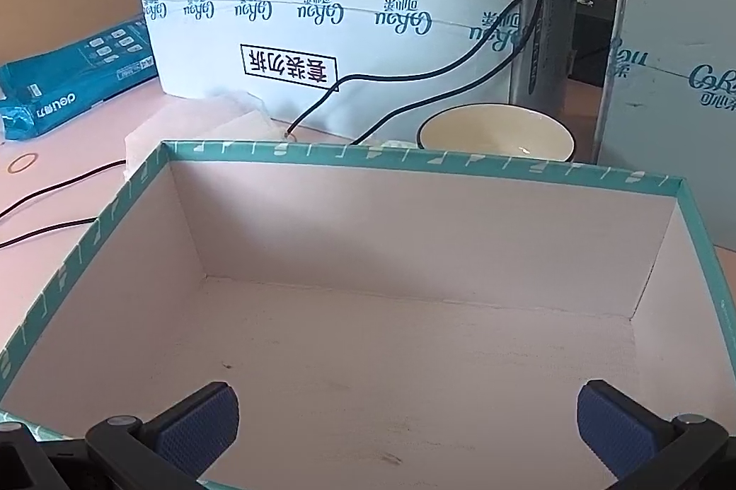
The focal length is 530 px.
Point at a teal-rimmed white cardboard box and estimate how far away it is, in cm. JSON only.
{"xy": [407, 321], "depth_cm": 32.7}
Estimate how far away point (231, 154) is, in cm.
28.1
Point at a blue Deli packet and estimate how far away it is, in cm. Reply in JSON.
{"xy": [41, 91], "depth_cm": 54.6}
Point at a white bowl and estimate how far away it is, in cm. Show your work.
Pixel: (505, 129)
Endpoints: (425, 122), (572, 135)
Apparent span = sqrt((572 - 425)^2 + (135 - 122)^2) = 148 px
Actual span: about 10.3 cm
Depth = focal length * actual span / apparent span = 530 * 10.3 / 148 = 36.9 cm
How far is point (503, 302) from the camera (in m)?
0.328
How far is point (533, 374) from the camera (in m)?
0.296
